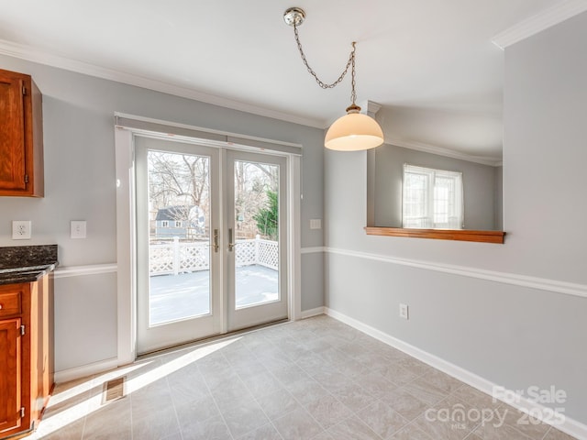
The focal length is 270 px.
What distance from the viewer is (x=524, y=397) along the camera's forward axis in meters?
1.79

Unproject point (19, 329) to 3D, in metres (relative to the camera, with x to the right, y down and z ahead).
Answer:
(-1.58, 0.63, 1.57)

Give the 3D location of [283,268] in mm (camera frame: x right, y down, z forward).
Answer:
(-117, 586, 3311)

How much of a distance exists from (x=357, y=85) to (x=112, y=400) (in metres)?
3.19

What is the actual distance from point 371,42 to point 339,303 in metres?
2.69

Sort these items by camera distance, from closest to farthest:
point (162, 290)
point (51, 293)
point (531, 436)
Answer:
point (531, 436)
point (51, 293)
point (162, 290)

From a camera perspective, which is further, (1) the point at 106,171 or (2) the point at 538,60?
(1) the point at 106,171

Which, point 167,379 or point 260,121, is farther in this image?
point 260,121

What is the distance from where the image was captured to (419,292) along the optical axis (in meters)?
2.46

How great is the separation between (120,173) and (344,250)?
241 centimetres

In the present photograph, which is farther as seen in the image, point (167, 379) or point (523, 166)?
point (167, 379)

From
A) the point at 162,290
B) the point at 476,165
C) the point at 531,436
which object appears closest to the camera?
the point at 531,436

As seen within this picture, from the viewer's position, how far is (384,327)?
278 cm

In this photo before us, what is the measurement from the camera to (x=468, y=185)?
528 cm

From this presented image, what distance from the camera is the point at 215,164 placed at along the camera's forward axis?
282 centimetres

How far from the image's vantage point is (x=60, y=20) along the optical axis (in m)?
1.70

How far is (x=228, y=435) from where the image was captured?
1.59 m

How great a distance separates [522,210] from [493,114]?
1.99m

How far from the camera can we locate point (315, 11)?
161 centimetres

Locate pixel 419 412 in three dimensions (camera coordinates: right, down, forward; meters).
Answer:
(0.82, 1.26, 1.78)

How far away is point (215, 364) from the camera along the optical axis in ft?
7.68

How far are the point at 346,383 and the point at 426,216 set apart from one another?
3.22 meters

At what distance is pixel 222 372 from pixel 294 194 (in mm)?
1966
